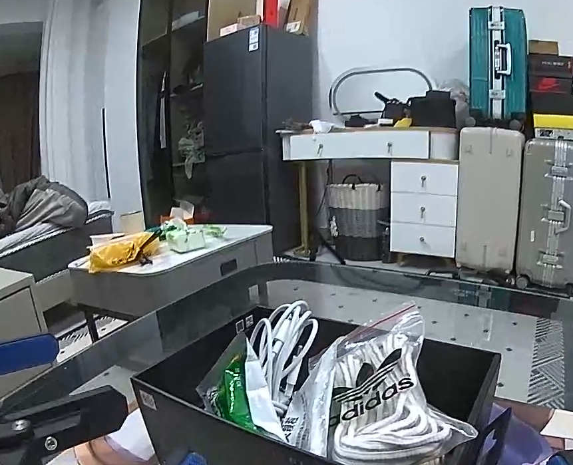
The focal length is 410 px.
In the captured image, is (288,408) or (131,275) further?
(131,275)

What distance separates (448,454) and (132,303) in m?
1.170

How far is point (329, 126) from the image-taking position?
218.6 centimetres

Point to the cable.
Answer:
[284, 346]

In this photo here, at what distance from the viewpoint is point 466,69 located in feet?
6.923

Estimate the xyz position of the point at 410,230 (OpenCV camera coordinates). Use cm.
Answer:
(63.2, -2.1, 204.0)

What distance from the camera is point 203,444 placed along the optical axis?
178 mm

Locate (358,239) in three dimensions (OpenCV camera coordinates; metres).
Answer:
(0.398, 0.039, 2.263)

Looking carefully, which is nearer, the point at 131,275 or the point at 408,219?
the point at 131,275

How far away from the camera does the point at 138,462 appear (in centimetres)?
23.6

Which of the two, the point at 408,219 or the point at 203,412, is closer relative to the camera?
the point at 203,412

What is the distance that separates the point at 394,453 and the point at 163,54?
3248mm

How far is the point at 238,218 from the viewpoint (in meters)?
2.601

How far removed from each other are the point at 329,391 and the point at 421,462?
0.182ft

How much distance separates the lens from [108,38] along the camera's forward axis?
3081 millimetres

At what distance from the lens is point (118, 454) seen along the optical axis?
246 mm

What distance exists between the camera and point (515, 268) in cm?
176.2

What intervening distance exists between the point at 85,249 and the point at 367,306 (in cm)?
165.1
